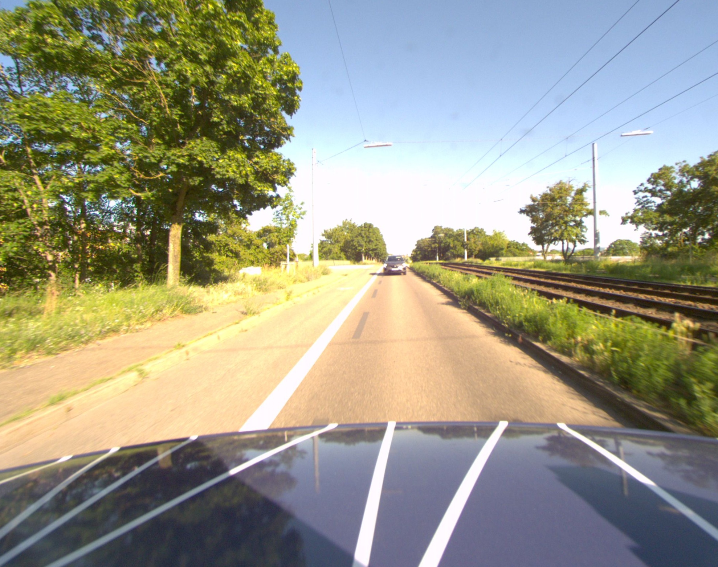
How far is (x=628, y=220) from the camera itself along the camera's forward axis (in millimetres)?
28457

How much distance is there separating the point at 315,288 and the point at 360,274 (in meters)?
13.8

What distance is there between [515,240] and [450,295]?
71.2m

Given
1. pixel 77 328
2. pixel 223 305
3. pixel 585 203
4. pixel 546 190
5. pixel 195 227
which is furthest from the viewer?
pixel 546 190

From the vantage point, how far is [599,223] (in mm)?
27011

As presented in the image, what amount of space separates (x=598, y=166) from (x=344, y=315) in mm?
29881

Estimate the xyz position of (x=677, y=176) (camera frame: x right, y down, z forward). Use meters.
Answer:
(30.14, -10.07, 27.67)

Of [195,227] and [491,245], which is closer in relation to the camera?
[195,227]

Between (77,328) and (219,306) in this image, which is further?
(219,306)

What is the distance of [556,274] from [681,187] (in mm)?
17967

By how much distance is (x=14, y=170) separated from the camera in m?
15.5

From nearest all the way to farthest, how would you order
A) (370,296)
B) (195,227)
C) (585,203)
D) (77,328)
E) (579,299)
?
(77,328) → (579,299) → (370,296) → (195,227) → (585,203)

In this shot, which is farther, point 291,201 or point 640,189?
point 640,189

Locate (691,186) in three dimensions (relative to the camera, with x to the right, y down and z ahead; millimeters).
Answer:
(31956, -9212, 27975)

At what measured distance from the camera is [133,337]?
7414 mm

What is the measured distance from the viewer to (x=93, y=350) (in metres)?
6.40

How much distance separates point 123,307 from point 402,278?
17.5 m

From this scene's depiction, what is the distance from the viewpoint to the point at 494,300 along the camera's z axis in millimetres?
7973

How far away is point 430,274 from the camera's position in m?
19.6

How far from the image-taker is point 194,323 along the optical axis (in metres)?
8.79

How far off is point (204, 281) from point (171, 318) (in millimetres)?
10489

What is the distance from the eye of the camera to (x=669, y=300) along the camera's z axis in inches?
322

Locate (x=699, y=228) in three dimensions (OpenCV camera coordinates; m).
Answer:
(27.70, -4.41, 23.89)
